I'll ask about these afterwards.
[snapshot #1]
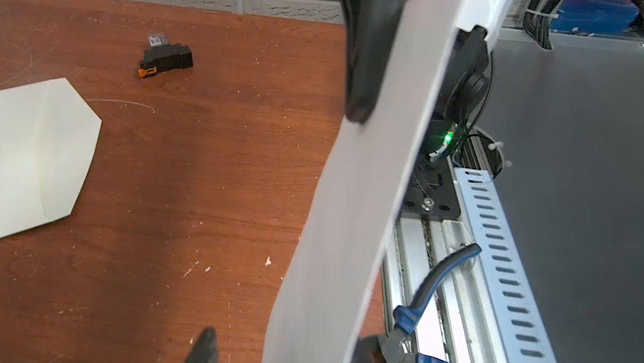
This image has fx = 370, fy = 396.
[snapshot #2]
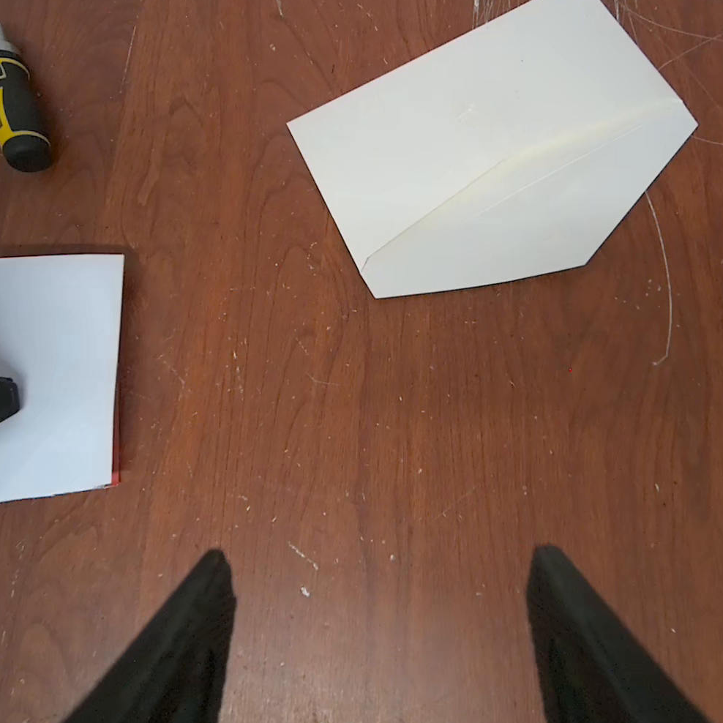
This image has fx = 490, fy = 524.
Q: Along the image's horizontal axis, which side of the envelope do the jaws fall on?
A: Left.
